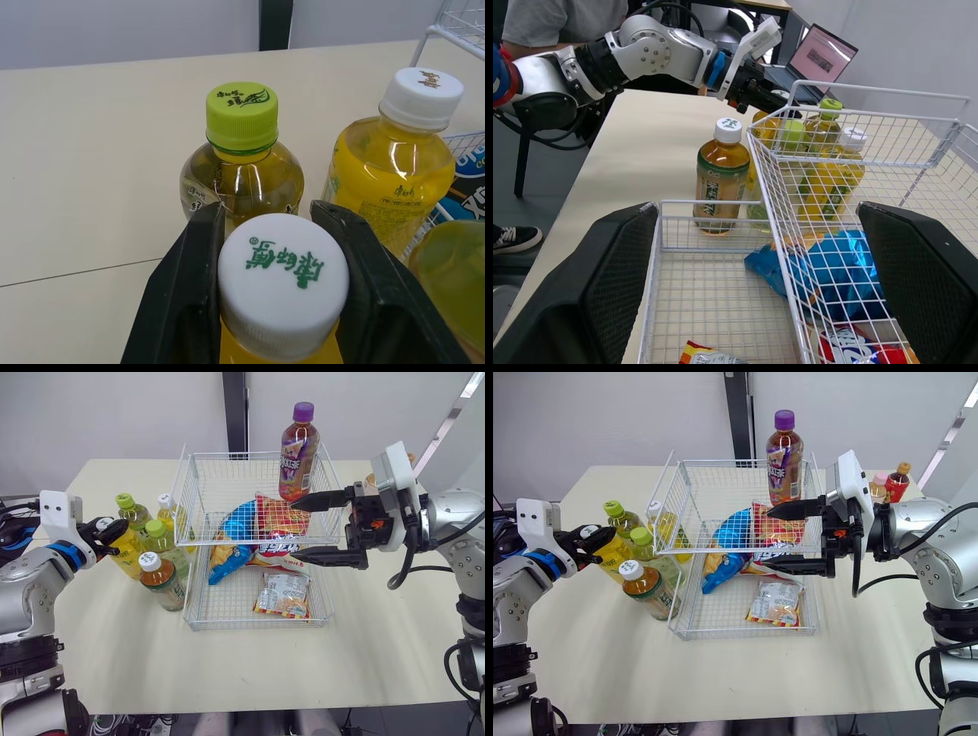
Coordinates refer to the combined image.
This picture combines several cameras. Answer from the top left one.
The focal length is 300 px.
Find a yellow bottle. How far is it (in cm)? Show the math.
Pixel: (282, 282)
Opposite edges: (219, 288), (348, 288)
Span in the image = 348 - 219 = 129 px
Physical span ≈ 2.9 cm
Depth = focal length × physical span / span in the image = 300 × 2.9 / 129 = 6.7 cm
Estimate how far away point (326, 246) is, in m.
0.073
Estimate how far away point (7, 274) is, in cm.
23.4
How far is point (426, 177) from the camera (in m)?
0.140
